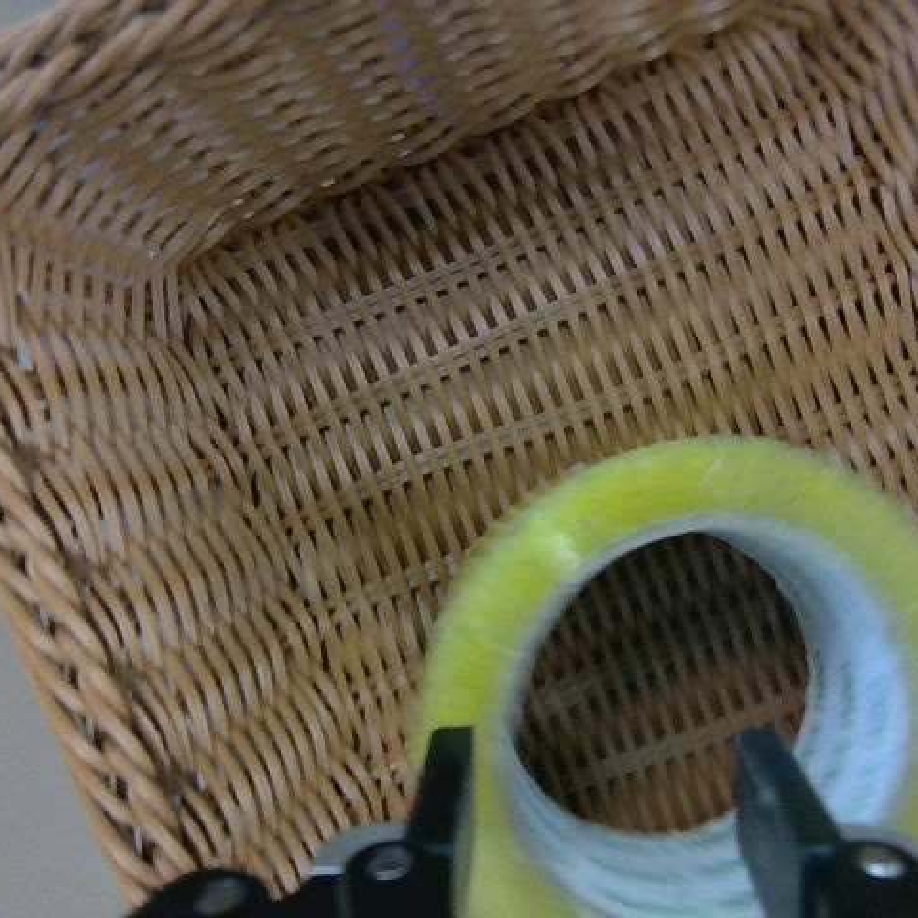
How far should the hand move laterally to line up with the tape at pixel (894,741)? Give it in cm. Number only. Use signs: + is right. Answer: 7
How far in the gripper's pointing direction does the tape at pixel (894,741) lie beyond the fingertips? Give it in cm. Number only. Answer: 4
